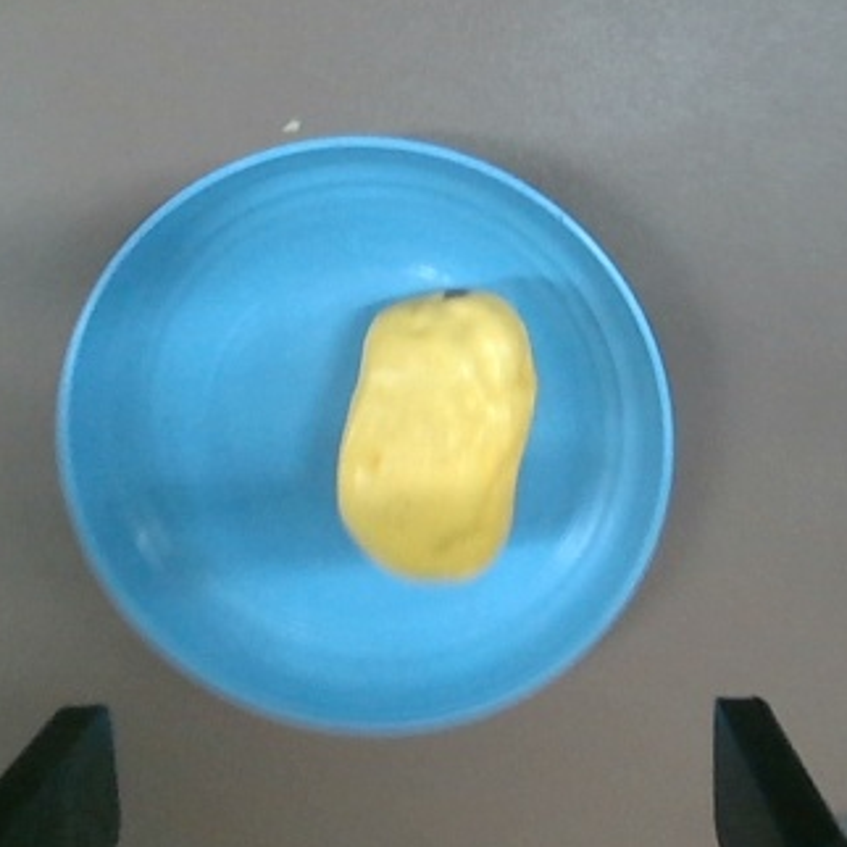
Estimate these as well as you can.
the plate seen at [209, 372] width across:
20 cm.
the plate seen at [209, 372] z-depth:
34 cm.
